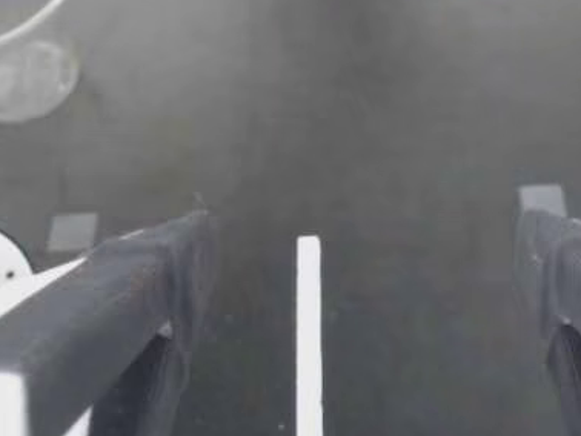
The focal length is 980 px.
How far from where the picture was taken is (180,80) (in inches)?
19.80

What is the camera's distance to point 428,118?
0.473 m

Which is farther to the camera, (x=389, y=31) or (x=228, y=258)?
(x=389, y=31)

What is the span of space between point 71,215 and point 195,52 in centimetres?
11.0

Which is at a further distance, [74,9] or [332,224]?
[74,9]

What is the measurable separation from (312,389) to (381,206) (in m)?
0.093

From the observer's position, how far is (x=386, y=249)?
43.6 centimetres

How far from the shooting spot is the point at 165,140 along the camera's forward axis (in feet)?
1.582

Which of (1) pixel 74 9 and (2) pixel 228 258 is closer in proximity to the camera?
(2) pixel 228 258

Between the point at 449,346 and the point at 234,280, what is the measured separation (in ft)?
0.323

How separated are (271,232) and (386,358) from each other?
8.1 centimetres

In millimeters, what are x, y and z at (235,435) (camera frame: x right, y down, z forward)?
(-21, 87, 397)

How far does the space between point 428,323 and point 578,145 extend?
11.9cm

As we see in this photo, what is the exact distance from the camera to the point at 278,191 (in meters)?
0.459

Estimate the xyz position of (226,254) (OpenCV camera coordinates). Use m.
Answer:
(-0.028, 0.016, 0.443)

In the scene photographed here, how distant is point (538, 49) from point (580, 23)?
0.029m

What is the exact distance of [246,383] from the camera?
40.8cm

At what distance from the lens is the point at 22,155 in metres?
0.486

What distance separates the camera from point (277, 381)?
16.03 inches

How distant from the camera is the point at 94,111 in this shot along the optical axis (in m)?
0.497

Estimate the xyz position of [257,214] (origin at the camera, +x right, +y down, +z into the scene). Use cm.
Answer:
(-1.5, -0.2, 45.3)
